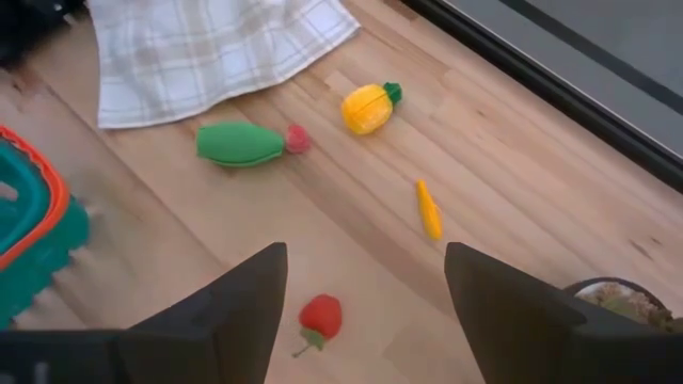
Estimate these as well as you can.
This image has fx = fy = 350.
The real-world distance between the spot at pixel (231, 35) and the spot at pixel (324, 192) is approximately 23.0 centimetres.
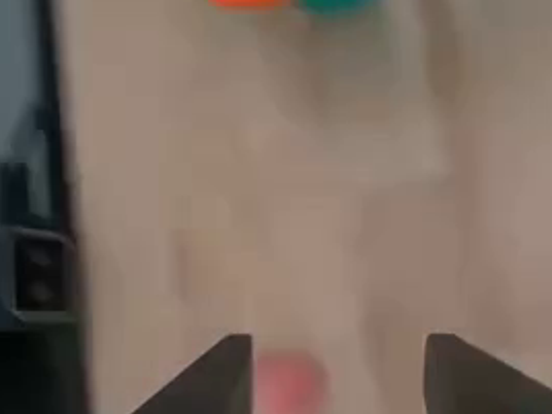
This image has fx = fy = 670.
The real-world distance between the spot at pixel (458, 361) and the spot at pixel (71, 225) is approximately 30.4 centimetres.
